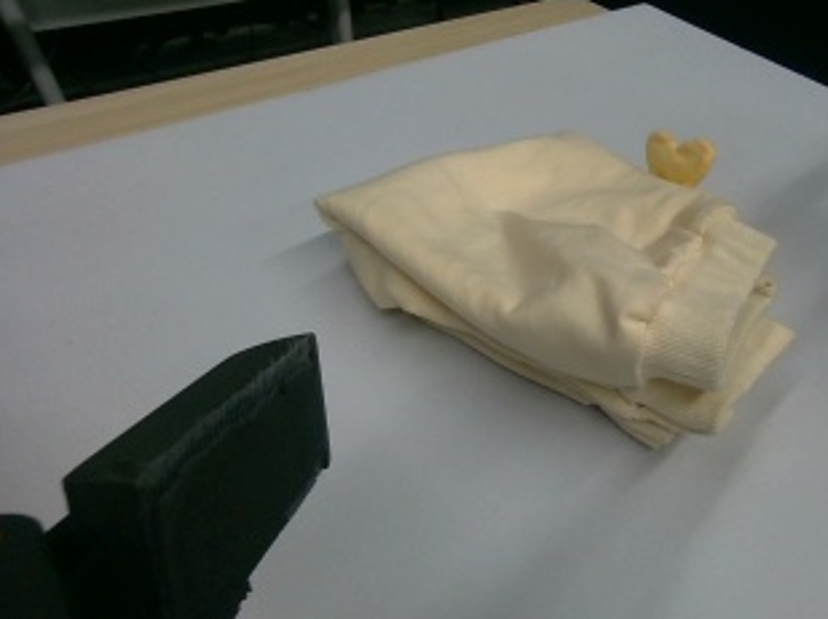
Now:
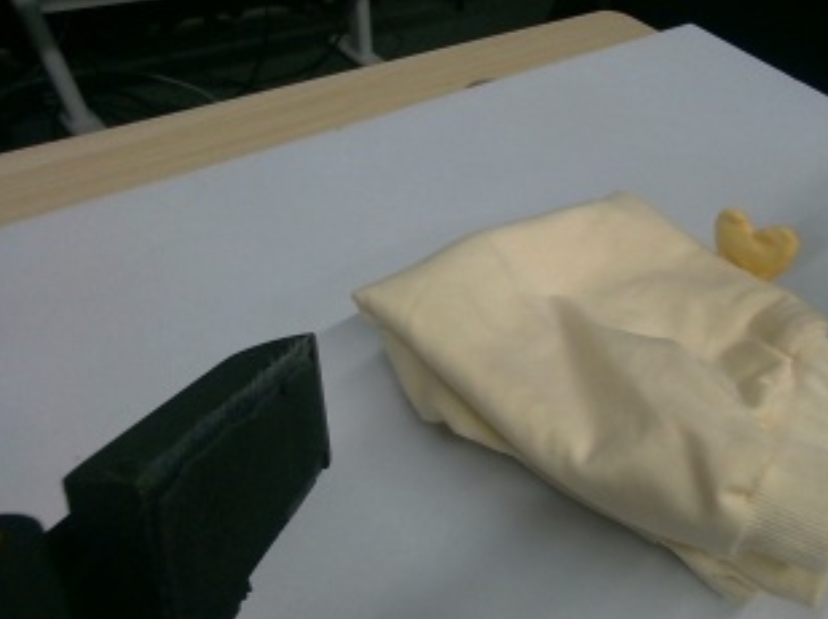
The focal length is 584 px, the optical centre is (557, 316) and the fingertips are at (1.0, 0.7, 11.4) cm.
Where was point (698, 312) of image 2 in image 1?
[627, 214]
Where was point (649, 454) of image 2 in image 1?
[564, 298]
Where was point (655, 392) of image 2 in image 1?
[573, 254]
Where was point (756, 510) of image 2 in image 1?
[654, 333]
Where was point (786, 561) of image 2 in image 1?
[684, 380]
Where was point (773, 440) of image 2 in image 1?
[675, 288]
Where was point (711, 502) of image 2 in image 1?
[614, 328]
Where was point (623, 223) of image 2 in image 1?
[564, 151]
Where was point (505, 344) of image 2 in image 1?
[450, 238]
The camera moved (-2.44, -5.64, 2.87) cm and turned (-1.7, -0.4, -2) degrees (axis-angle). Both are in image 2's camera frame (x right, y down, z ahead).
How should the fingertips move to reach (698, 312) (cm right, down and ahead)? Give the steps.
Same point in image 1: (627, 214)
Lens distortion: small
Corrected for the turn = (627, 214) rotated by (1.7, 0.4, 2) degrees = (635, 199)
Disparity in y = 199 - 312 = -113 px
Pixels from centre = 199 - 316 = -117 px
Depth = (focal length * move down - pixels from centre * move ahead) / disparity = (584 * (-5.64) - (-117) * 2.87) / (-113) = (-3293.76 - (-335.79)) / (-113) = -2957.97 / (-113) = 26.2 cm
Right of the camera = (x - centre x) * depth / focal length = (698 - 557) * 26.2 / 584 = 6.3 cm
Down from the camera = (y - centre y) * depth / focal length = (312 - 316) * 26.2 / 584 = -0.2 cm
From the fingertips = (right, down, depth) - fingertips = (6.3, -0.2, 26.2) - (1.0, 0.7, 11.4) = (5.3, -0.9, 14.8) cm
Would closing now pinch that exact spot? no
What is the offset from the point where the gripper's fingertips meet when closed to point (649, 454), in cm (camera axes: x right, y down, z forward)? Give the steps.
Same point in image 1: (564, 298)
Lens distortion: small
Corrected for the turn = (564, 298) rotated by (1.7, 0.4, 2) degrees = (569, 281)
Disparity in y = 281 - 454 = -173 px
Pixels from centre = 281 - 316 = -35 px
Depth = (focal length * move down - pixels from centre * move ahead) / disparity = (584 * (-5.64) - (-35) * 2.87) / (-173) = (-3293.76 - (-100.45)) / (-173) = -3193.31 / (-173) = 18.5 cm
Right of the camera = (x - centre x) * depth / focal length = (649 - 557) * 18.5 / 584 = 2.9 cm
Down from the camera = (y - centre y) * depth / focal length = (454 - 316) * 18.5 / 584 = 4.4 cm
From the fingertips = (right, down, depth) - fingertips = (2.9, 4.4, 18.5) - (1.0, 0.7, 11.4) = (1.9, 3.7, 7.1) cm
Would closing now pinch that exact spot? no
